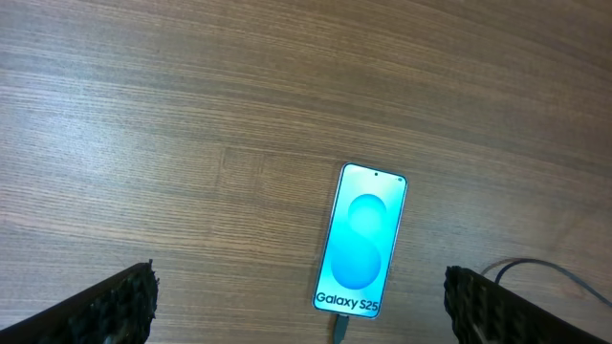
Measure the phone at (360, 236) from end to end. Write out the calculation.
True size ≈ 14.6 cm
Edge pixels: (343, 314), (376, 169)
Size in the image = √((376 − 343)² + (314 − 169)²) = 149 px
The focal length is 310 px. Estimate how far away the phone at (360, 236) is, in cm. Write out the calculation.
Depth = focal length × true size / size in the image = 310 × 14.6 / 149 = 30.4 cm
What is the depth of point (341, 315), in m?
0.31
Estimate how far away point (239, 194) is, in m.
0.29
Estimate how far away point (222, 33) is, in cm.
29.5
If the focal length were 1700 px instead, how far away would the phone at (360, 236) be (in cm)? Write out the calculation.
Depth = focal length × true size / size in the image = 1700 × 14.6 / 149 = 166.6 cm
